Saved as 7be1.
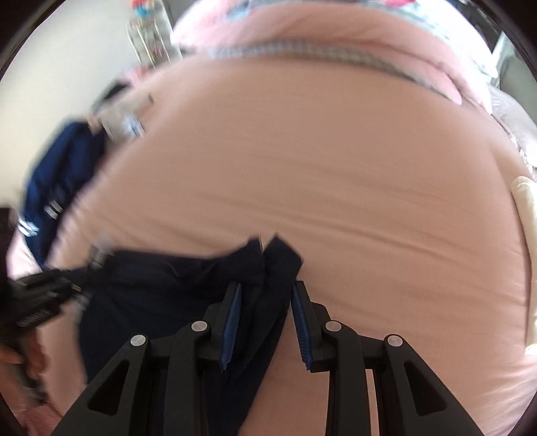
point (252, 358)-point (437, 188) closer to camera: point (252, 358)
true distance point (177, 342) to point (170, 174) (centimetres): 21.6
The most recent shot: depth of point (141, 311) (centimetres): 15.8
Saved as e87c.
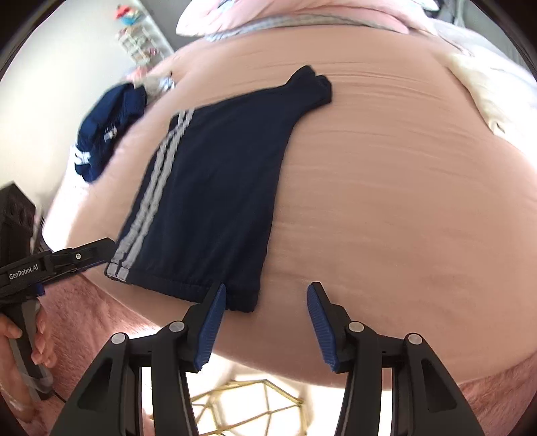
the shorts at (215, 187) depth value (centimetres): 16.8
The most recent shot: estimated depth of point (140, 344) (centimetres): 6.2
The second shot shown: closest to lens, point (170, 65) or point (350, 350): point (350, 350)
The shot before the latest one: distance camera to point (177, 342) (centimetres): 6.7
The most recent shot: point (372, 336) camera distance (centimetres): 6.9
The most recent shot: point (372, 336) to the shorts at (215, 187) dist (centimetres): 15.4
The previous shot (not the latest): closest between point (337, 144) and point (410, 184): point (410, 184)
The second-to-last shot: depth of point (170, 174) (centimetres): 23.0
